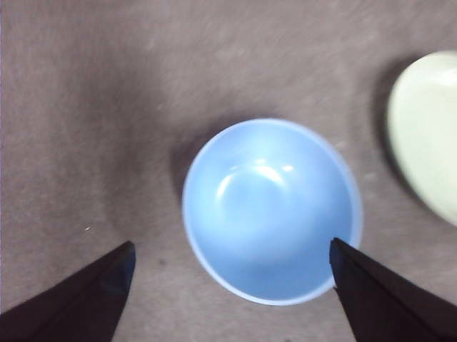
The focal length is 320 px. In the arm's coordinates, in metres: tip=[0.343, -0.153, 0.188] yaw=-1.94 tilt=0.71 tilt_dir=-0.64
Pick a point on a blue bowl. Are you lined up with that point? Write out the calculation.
Blue bowl: at (271, 209)
Spot straight below the gripper: (202, 262)
Error right in the image ≈ 0.066 m
Error up in the image ≈ 0.046 m
Image right, in the arm's axes = (cos(yaw), sin(yaw)) = (cos(-1.94), sin(-1.94)) = (-0.361, -0.933)
Image up, in the arm's axes = (-sin(yaw), cos(yaw)) = (0.933, -0.361)
Move = error right × image right + error up × image up = 0.066 × (-0.361, -0.933) + 0.046 × (0.933, -0.361) = (0.019, -0.078) m
Goal = tip + move = (0.343, -0.153) + (0.019, -0.078) = (0.362, -0.231) m
Distance to move = √(0.019² + (-0.078)²) = 0.080 m
Lined up (within 0.02 m)? 0.080 ≥ 0.02, so no
